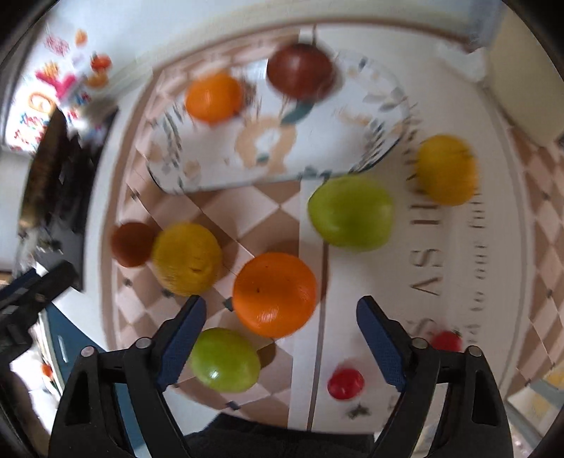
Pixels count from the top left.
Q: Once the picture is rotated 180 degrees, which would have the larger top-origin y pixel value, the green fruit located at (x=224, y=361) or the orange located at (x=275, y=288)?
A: The orange.
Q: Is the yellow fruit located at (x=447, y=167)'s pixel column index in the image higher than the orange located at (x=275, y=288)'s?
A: Yes.
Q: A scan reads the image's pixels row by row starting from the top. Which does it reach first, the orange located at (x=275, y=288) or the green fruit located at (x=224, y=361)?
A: The orange.
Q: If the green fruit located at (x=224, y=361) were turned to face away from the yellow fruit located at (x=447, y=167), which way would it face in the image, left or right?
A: Left.
